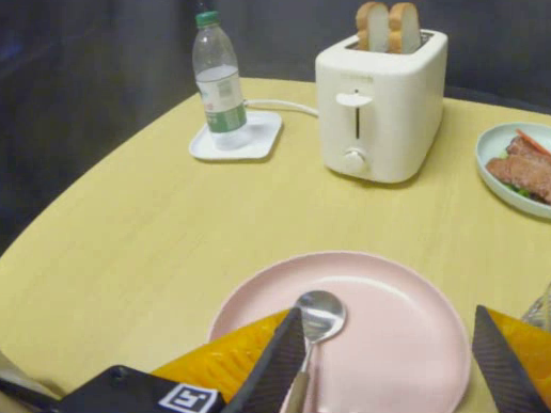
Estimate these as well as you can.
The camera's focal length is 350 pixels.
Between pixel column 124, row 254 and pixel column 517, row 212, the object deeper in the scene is pixel column 124, row 254.
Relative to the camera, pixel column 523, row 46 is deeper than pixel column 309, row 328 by 0.176 metres.
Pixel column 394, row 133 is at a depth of 0.353 metres.
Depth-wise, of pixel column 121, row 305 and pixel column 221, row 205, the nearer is pixel column 121, row 305.
